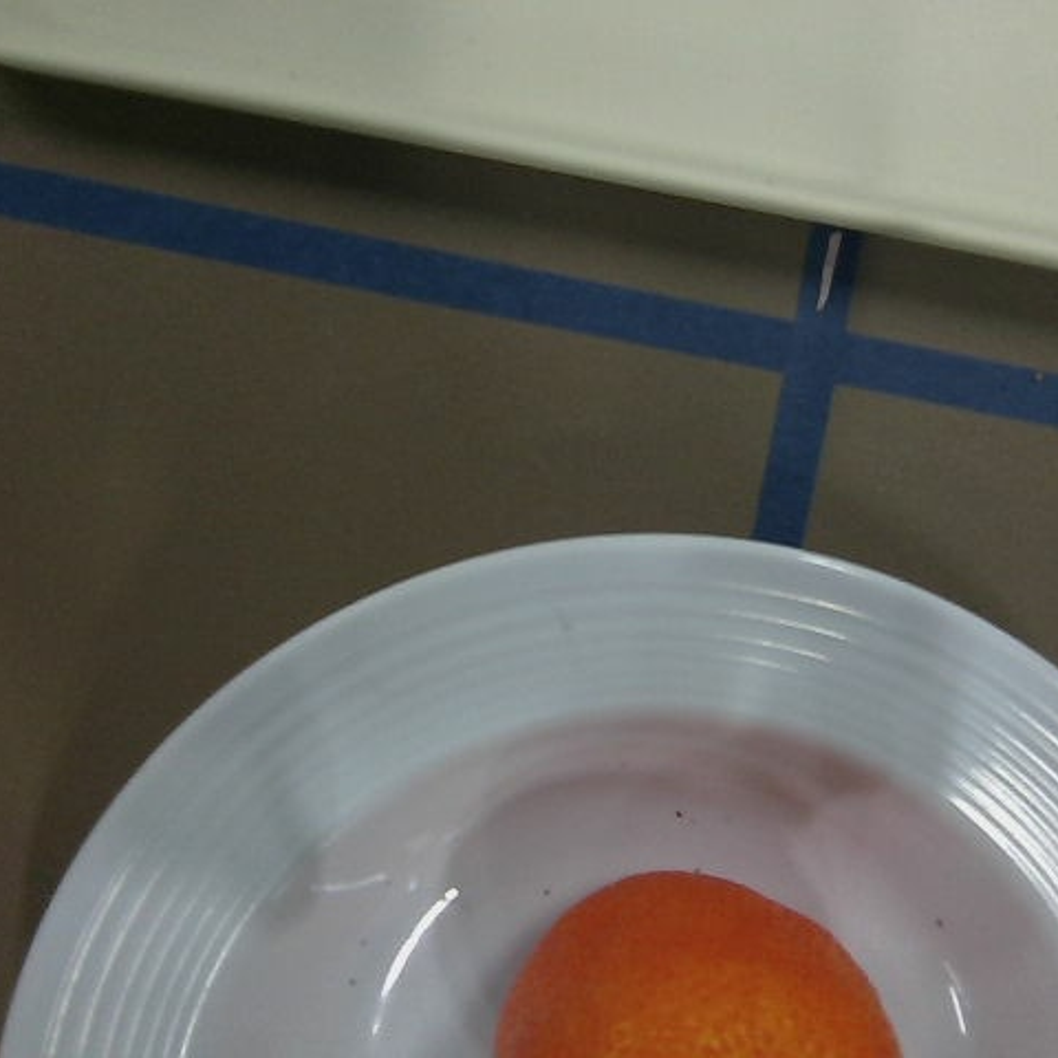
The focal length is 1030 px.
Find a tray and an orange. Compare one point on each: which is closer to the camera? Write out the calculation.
Tray: at (765, 87), depth ≈ 19.3 cm
Orange: at (699, 970), depth ≈ 15.5 cm
Compare the depths: 15.5 < 19.3
Closer to the camera: orange
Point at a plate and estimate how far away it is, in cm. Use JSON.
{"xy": [609, 616], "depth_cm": 16.4}
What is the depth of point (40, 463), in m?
0.195
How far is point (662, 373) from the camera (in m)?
0.197
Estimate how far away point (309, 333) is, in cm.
19.5
